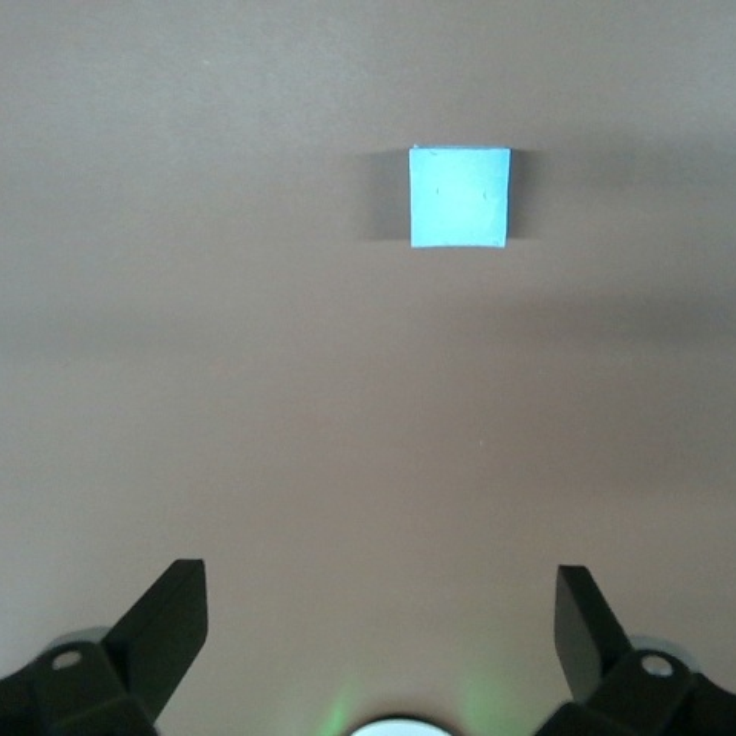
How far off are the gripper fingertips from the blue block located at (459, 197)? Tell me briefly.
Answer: Right now, the blue block located at (459, 197) is 26.7 cm from the gripper tips.
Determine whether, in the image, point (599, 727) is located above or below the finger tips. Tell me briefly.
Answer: Point (599, 727) appears below the finger tips in the image.
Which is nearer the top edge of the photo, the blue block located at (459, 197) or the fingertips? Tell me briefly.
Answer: The blue block located at (459, 197) is closer to the top edge than the fingertips.
